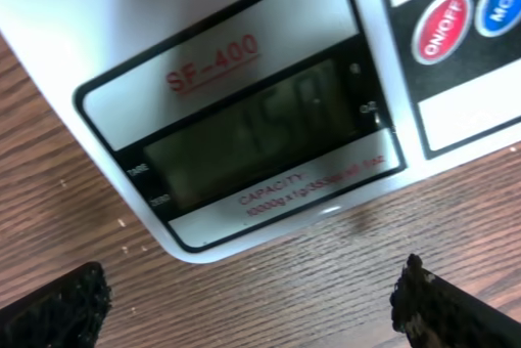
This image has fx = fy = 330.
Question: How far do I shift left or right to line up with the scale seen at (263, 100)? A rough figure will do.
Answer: Should be 2 millimeters to the right.

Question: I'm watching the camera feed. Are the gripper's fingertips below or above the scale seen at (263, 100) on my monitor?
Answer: The gripper's fingertips appear below the scale seen at (263, 100) in the camera image.

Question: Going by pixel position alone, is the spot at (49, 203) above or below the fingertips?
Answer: In the picture, the spot at (49, 203) is above the fingertips.

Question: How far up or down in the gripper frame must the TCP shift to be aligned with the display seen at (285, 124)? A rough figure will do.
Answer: 45 millimeters up.

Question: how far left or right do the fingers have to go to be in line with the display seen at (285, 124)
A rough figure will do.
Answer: Best guess: 8 millimeters to the right.

